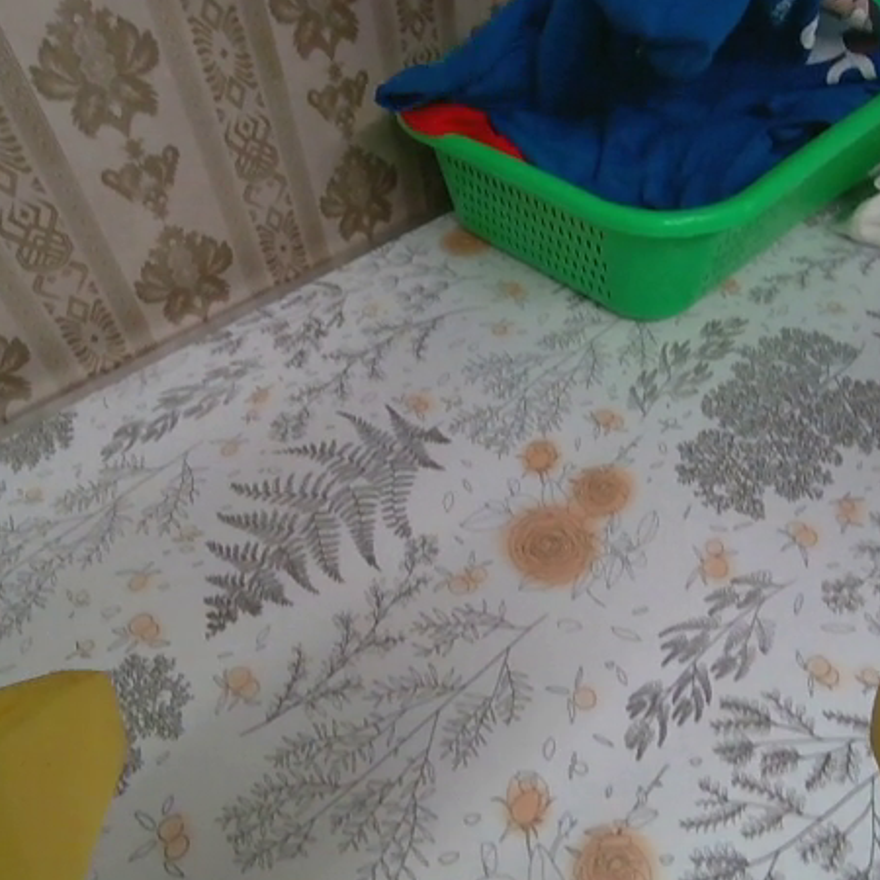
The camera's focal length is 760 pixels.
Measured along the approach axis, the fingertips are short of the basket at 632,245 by 0.339 meters.
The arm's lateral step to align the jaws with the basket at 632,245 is 0.078 meters right.
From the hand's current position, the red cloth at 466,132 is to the left.
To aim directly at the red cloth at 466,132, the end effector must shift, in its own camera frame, up.
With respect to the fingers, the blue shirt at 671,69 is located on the right.
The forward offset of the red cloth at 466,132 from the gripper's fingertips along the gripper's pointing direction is 0.413 meters.
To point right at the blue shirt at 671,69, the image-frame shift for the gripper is up.
